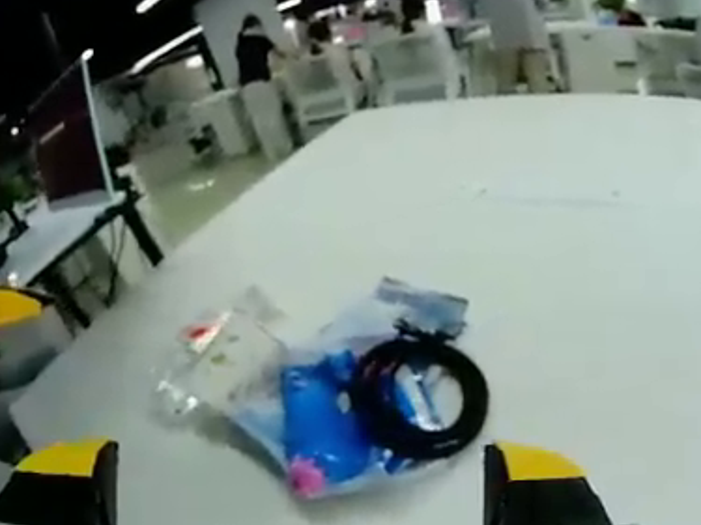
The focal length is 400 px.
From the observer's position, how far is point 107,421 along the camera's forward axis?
0.355m

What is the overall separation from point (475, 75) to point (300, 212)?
111.57 inches

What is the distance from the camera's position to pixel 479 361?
0.319 meters

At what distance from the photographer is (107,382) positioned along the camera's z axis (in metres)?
0.413

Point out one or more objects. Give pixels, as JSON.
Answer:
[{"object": "bench", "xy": [647, 241]}]

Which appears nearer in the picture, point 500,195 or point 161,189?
point 500,195

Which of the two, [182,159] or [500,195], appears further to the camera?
[182,159]

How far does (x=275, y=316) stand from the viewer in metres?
0.442

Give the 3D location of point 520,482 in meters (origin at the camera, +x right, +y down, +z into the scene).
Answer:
(0.043, 0.053, 0.080)

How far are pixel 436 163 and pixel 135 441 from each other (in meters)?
0.625

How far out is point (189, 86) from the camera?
4330 millimetres

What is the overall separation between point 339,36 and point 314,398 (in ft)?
11.645

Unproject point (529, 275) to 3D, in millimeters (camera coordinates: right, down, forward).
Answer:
(188, 14, 386)

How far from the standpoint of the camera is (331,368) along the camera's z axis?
0.316 meters

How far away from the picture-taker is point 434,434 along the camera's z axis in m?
0.252

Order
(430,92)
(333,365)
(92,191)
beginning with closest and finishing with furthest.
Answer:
(333,365) → (92,191) → (430,92)

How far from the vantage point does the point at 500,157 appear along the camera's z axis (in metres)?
0.642

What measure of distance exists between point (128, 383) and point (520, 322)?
431mm
